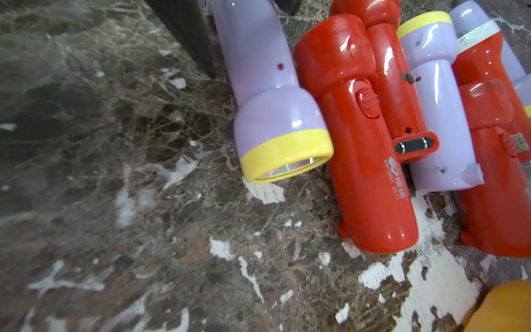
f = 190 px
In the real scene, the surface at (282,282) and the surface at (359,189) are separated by 6.8cm, point to point.
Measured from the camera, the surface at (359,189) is 10.1cm away.
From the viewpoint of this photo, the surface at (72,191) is 9.0cm away.
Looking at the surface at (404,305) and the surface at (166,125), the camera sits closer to the surface at (166,125).
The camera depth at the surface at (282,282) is 11.1cm.
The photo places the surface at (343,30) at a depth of 9.9cm.
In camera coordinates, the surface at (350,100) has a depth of 10.2cm.
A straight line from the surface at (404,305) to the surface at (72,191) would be 21.5cm long.
